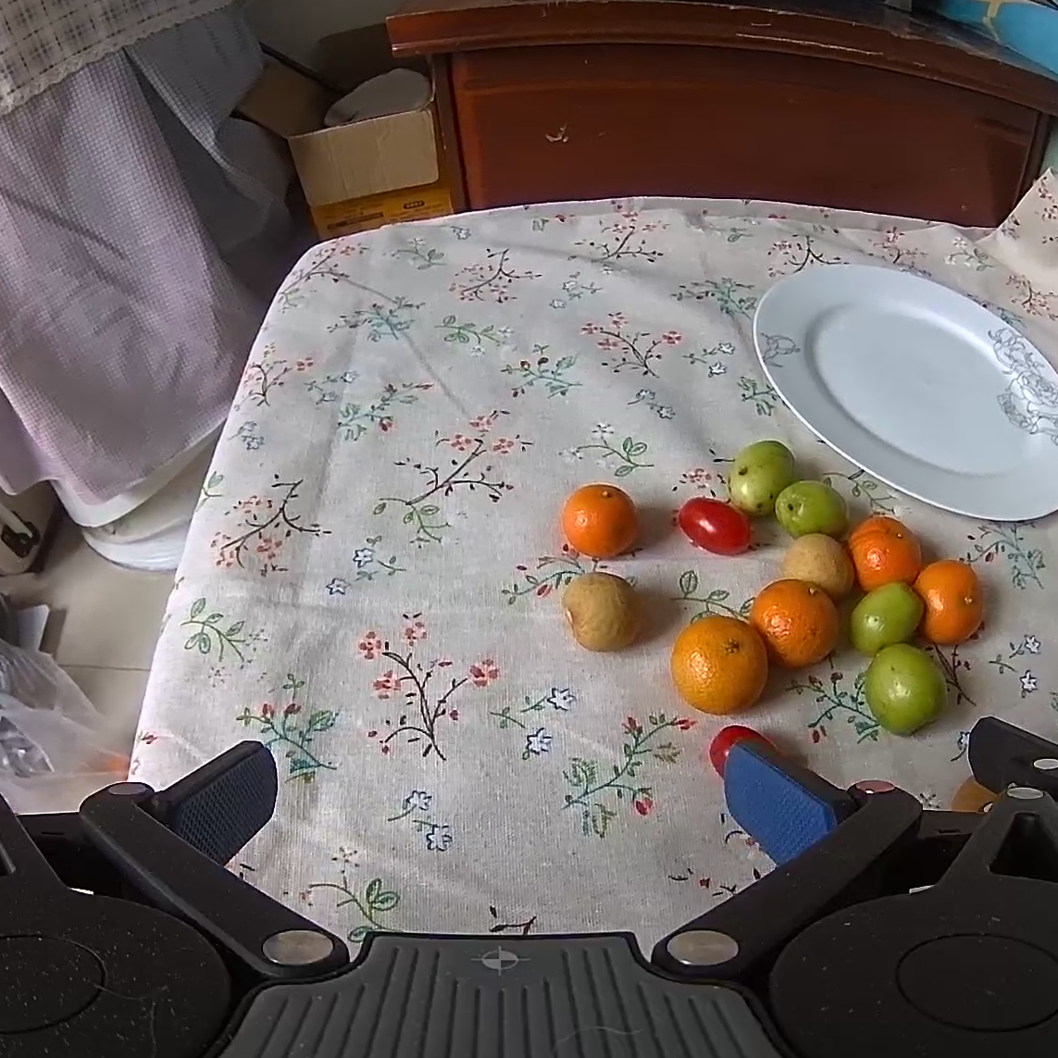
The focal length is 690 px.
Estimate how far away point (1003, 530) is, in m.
0.259
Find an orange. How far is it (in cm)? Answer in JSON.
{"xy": [796, 615], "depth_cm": 22.5}
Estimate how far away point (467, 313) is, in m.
0.383
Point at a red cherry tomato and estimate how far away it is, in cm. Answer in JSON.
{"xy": [719, 528], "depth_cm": 26.4}
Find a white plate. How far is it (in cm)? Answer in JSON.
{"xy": [909, 377], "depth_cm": 32.0}
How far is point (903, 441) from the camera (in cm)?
29.3
